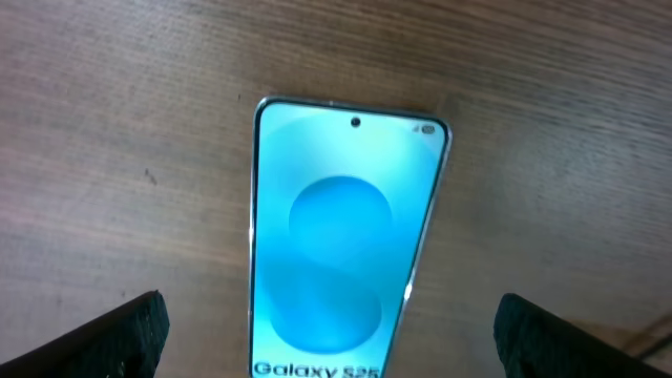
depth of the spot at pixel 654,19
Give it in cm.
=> The camera is 11.9 cm from the spot at pixel 654,19.
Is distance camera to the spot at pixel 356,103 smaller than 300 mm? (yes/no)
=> yes
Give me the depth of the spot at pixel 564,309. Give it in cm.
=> Maybe 17.6 cm.
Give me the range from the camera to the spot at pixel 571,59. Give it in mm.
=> Roughly 123 mm from the viewpoint.
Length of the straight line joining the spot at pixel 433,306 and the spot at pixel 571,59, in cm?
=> The distance is about 12.1 cm.
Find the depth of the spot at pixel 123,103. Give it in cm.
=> The spot at pixel 123,103 sits about 12.0 cm away.
